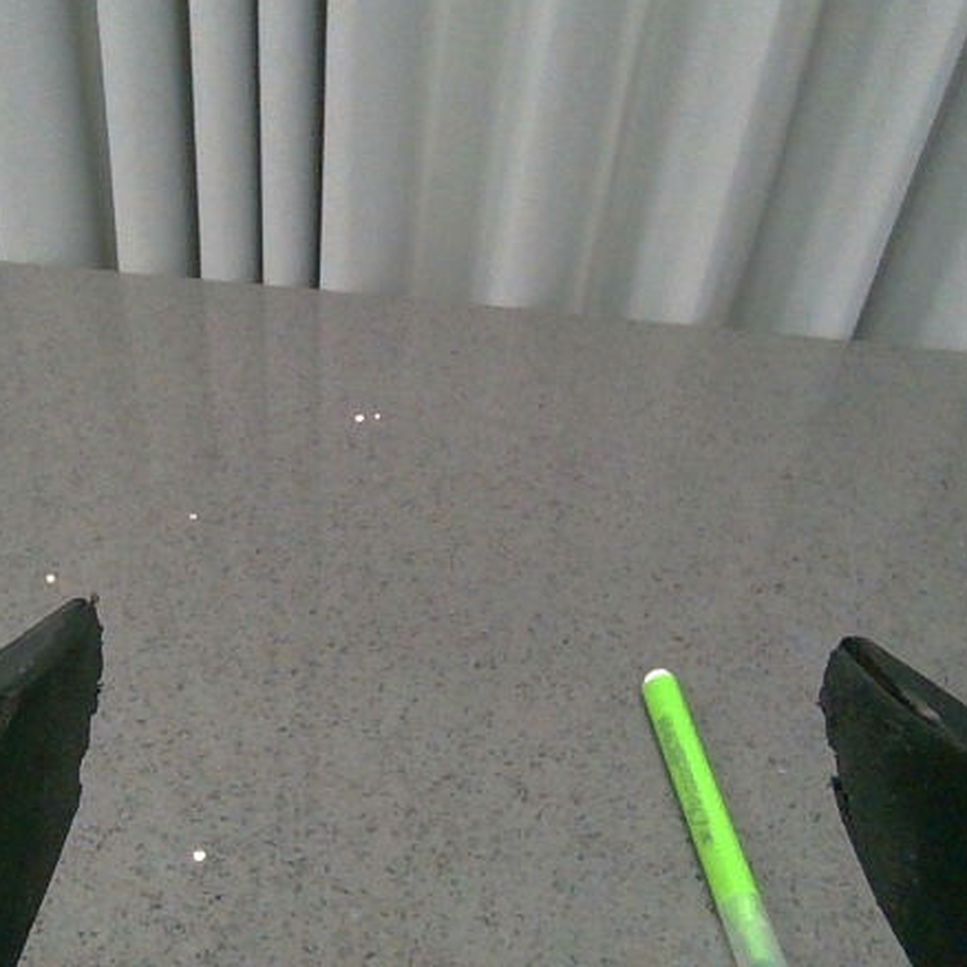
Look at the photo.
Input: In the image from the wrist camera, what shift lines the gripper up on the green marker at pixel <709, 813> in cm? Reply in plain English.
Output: That's 11.3 centimetres to the right and 20.6 centimetres down.
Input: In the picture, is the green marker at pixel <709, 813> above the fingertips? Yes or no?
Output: No.
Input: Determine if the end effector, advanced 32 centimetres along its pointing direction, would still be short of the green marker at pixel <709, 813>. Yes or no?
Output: No
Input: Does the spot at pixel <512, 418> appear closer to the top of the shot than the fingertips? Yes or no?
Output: Yes.
